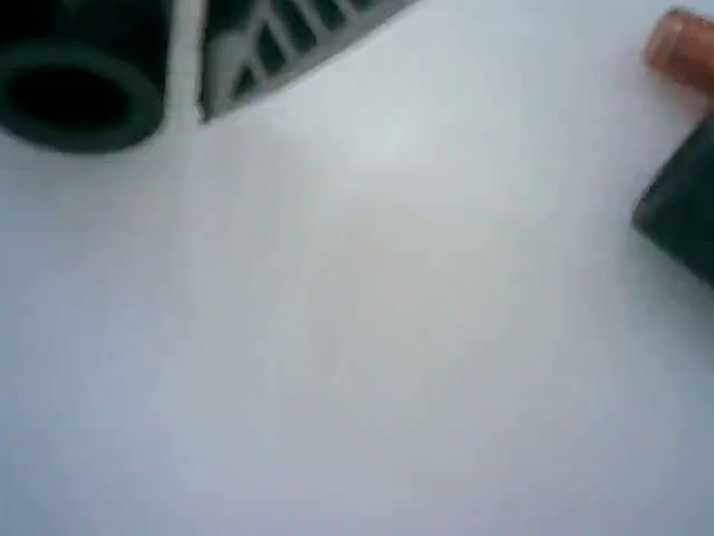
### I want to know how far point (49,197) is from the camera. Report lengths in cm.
14.9 cm

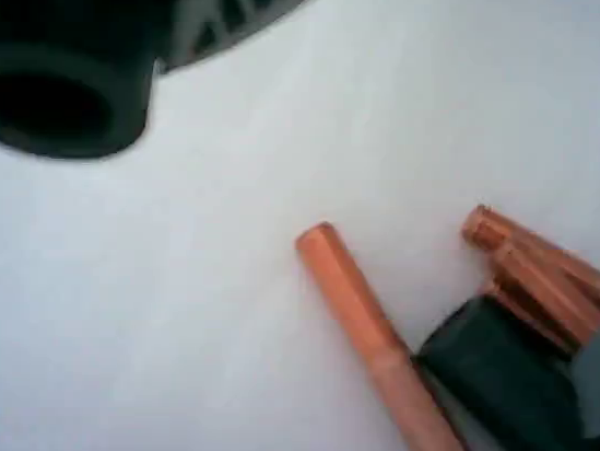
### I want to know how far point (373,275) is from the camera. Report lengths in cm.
23.9 cm

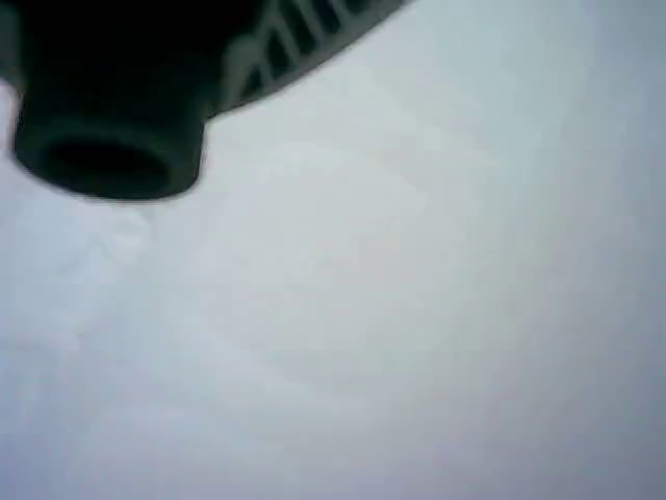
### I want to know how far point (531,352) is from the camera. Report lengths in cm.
26.9 cm

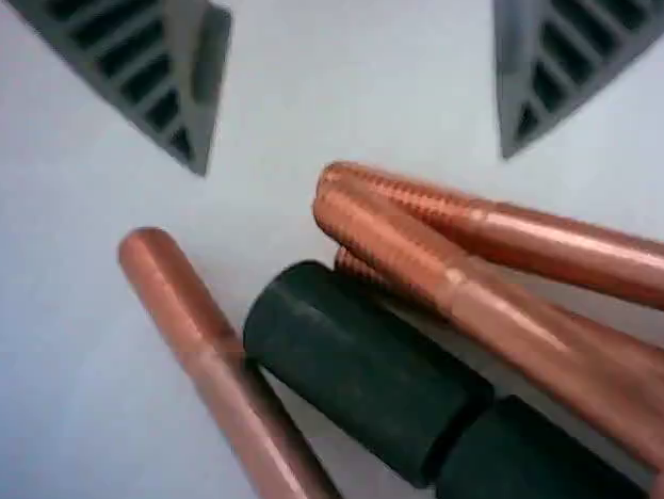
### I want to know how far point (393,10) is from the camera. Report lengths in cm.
14.3 cm

